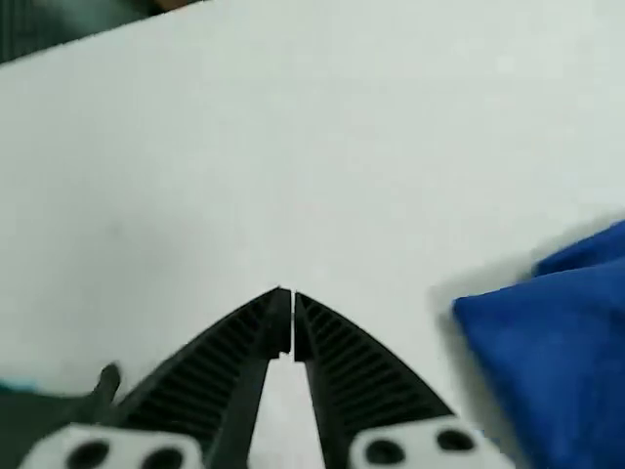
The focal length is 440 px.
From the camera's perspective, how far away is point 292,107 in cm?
31.3

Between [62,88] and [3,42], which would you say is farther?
[3,42]

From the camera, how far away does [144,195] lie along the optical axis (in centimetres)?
32.8

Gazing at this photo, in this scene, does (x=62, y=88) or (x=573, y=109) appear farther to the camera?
(x=62, y=88)

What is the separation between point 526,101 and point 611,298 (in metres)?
0.128

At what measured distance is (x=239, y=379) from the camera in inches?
3.66

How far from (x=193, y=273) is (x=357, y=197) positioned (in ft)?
0.410

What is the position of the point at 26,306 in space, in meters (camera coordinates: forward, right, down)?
(0.334, -0.215, 0.053)

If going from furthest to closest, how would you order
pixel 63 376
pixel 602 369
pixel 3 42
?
pixel 3 42, pixel 63 376, pixel 602 369

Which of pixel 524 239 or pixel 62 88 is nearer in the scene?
pixel 524 239

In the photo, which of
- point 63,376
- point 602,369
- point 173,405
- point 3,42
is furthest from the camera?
point 3,42

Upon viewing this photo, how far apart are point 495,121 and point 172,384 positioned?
0.860ft

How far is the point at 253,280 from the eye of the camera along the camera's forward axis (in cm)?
29.8

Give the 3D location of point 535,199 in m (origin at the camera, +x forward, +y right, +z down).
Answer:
(0.270, 0.136, -0.022)

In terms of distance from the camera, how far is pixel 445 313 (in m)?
0.271

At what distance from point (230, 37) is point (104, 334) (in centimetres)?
23.7

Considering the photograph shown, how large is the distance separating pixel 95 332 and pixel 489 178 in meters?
0.289

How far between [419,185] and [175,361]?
8.75 inches

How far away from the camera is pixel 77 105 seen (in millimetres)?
354

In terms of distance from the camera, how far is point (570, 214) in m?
0.264

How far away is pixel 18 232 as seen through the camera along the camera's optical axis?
347 mm

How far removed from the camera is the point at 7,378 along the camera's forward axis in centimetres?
32.5

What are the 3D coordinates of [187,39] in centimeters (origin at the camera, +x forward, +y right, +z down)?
(34.2, -9.6, -15.1)
